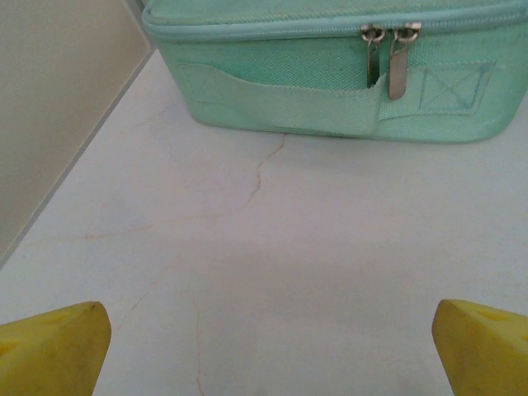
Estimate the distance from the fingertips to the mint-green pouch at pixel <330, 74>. 140 millimeters
